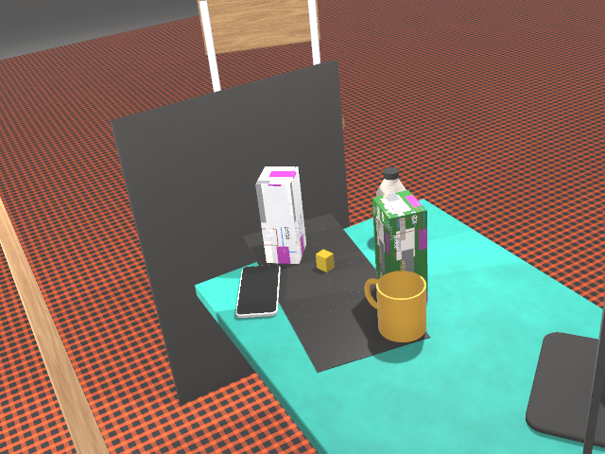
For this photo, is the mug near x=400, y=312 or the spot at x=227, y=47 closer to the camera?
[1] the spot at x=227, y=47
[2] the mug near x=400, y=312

2

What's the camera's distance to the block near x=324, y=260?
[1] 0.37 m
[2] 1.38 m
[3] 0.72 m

2

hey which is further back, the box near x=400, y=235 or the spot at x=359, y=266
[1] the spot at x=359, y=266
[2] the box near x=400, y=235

1

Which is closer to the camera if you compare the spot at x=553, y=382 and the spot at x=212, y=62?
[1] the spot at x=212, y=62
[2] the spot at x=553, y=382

2

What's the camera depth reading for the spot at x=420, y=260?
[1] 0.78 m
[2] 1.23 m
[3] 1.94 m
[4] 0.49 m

2

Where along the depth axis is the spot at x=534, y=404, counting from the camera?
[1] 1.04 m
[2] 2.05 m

1

